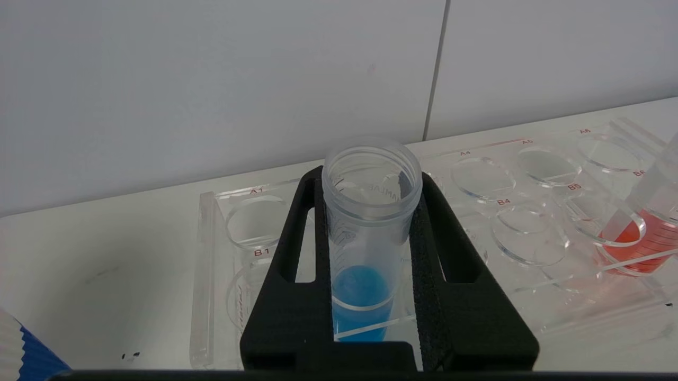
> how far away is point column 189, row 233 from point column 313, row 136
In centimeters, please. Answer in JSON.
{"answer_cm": 12.6}
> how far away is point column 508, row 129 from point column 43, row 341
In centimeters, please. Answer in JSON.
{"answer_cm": 40.2}
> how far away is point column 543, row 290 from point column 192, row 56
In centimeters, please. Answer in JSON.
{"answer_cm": 26.7}
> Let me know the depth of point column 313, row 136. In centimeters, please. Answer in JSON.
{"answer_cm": 29.3}
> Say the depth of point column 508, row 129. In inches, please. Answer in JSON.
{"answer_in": 13.3}
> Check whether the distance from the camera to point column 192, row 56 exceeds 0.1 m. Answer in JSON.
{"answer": true}
